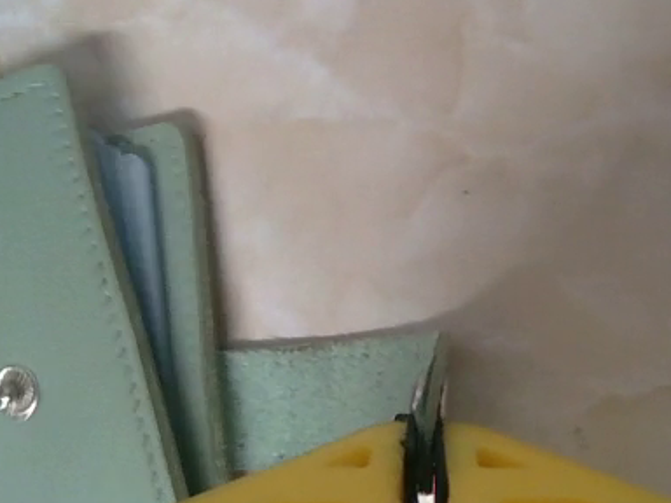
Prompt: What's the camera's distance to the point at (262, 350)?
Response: I'd estimate 12.2 cm.

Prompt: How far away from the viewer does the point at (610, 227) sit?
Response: About 9.3 cm from the camera.

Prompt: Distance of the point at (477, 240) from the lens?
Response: Roughly 10.3 cm.

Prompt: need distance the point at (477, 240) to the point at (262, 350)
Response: Looks like 4.3 cm.

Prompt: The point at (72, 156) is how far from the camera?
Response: The point at (72, 156) sits about 12.0 cm away.

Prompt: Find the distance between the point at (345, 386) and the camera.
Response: I'd estimate 11.5 cm.

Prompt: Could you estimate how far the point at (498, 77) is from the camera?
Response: 9.8 cm, roughly.

